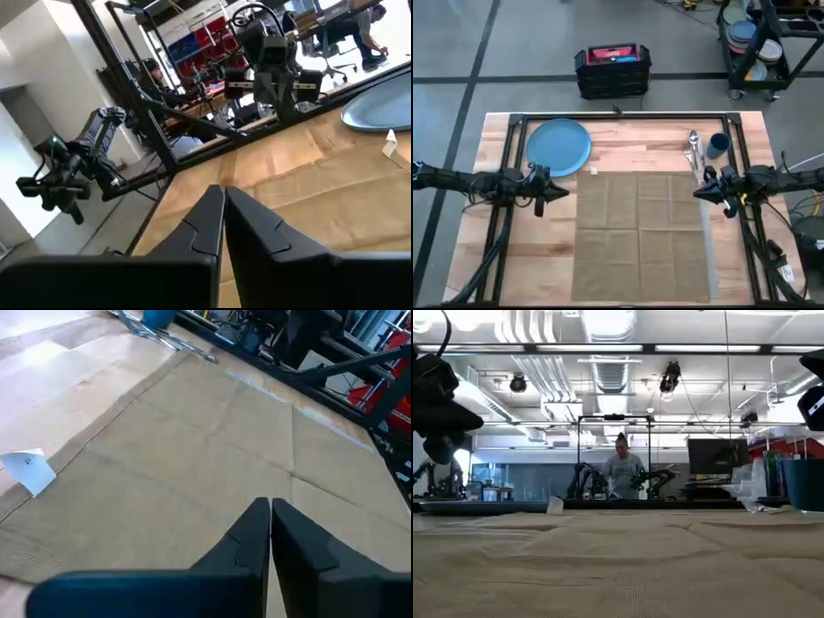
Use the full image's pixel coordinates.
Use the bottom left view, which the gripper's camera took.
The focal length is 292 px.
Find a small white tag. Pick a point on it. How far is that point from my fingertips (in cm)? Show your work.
Where the fingertips would meet: at (270, 509), depth ≈ 11.0 cm
Small white tag: at (30, 468), depth ≈ 19.9 cm
Ahead = object depth - fingertip depth = 19.9 - 11.0 = 8.9 cm
Right of the fingertips ≈ -15.7 cm
Down from the fingertips ≈ -1.3 cm
Total distance = √(ahead² + right² + down²) = √(8.9² + (-15.7)² + (-1.3)²) = 18.1 cm
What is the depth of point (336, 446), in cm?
52.1
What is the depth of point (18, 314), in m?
0.342
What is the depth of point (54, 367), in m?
0.299
